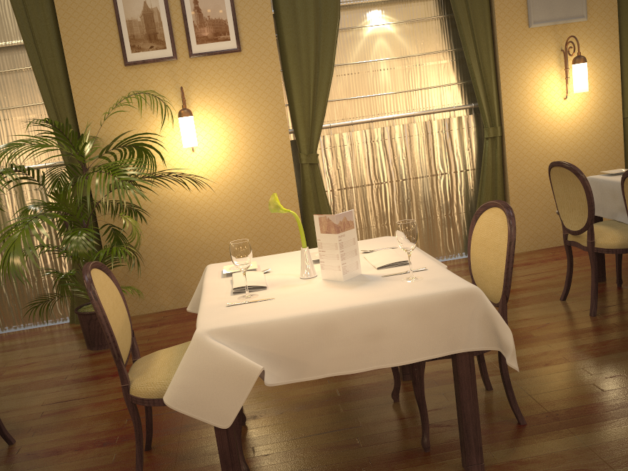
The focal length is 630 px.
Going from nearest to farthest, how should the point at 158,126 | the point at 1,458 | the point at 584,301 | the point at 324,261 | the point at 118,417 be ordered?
1. the point at 324,261
2. the point at 1,458
3. the point at 118,417
4. the point at 584,301
5. the point at 158,126

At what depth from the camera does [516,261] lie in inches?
211

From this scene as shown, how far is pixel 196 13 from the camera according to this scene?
4.95 metres

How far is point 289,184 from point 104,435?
2.69 metres

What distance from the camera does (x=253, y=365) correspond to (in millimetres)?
2086

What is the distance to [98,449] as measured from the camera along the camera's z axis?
304cm

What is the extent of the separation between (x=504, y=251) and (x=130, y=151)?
2931 millimetres

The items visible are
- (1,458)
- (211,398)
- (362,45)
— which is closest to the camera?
(211,398)

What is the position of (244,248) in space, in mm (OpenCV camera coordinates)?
(-268, 50, 2444)

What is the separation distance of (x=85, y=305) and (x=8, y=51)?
2160 mm

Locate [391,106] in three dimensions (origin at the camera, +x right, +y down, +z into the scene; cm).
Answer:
(68, -113, 553)

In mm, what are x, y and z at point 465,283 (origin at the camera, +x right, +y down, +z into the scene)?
(551, 174, 2312)

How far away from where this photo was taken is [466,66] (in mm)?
5556

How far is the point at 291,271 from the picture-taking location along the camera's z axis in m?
2.85

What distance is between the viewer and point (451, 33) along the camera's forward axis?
5490 millimetres

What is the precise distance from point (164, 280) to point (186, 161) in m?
1.01

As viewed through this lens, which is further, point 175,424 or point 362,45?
point 362,45

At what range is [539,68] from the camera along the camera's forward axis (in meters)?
5.40

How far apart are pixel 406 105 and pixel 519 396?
10.4 ft

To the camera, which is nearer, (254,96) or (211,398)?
(211,398)

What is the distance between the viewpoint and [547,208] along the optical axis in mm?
5625

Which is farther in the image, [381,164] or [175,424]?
[381,164]

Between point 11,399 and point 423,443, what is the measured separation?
2566 mm
